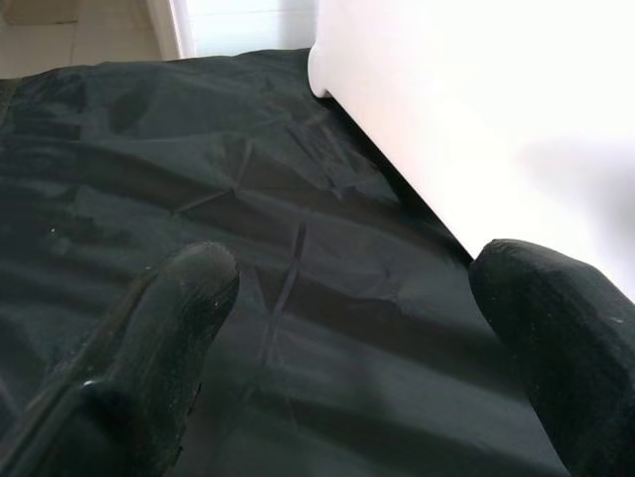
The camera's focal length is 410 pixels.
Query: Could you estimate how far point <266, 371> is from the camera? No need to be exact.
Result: about 23 cm
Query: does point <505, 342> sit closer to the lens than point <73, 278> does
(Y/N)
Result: Y
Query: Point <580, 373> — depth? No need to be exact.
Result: about 6 cm
